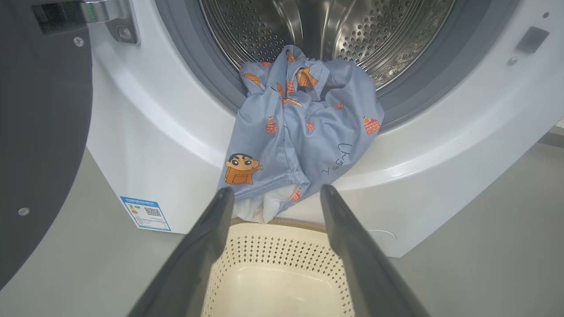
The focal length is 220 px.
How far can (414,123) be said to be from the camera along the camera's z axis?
0.249 meters

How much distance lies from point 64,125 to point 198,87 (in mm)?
116

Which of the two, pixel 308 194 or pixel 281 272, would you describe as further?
pixel 281 272

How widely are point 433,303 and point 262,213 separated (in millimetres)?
374

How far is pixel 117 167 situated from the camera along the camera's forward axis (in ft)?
0.973

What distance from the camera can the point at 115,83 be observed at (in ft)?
0.698

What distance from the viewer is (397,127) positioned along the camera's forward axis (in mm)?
254

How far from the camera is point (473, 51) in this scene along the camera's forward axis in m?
0.189

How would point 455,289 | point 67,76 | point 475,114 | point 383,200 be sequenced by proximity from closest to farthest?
point 67,76
point 475,114
point 383,200
point 455,289

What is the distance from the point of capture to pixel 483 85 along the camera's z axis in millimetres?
212

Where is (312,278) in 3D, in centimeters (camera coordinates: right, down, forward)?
(5.9, 23.1, 42.2)

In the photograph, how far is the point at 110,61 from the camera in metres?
0.202

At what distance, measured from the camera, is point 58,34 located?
0.139 m

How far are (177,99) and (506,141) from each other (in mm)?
378

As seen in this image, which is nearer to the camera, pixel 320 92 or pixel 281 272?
pixel 320 92

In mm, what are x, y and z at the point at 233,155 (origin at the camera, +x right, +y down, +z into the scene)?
(-56, -3, 252)

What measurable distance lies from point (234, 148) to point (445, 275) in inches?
20.01

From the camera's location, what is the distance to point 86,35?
0.513ft

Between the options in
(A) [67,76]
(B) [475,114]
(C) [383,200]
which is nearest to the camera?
(A) [67,76]

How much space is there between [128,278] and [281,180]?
33.8cm

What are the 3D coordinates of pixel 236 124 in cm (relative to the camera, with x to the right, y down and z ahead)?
(-5.0, -3.7, 24.0)

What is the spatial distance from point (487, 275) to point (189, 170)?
2.091 ft
